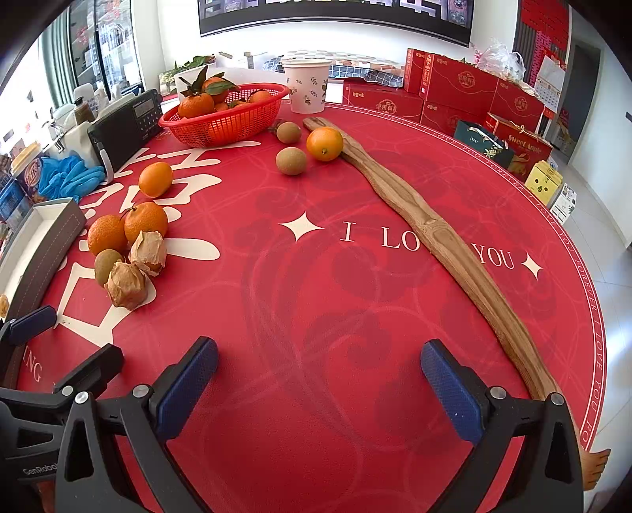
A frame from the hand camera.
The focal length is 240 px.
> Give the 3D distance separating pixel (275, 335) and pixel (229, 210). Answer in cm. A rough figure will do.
Roughly 11cm.
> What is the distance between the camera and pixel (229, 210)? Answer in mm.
Roughly 174mm.
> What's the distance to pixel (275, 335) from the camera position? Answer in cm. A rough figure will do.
Roughly 12cm.
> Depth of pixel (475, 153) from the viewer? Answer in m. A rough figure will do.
Roughly 0.26m.
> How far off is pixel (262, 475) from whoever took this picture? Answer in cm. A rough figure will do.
Roughly 8cm.
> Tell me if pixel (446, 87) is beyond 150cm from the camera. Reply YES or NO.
NO.
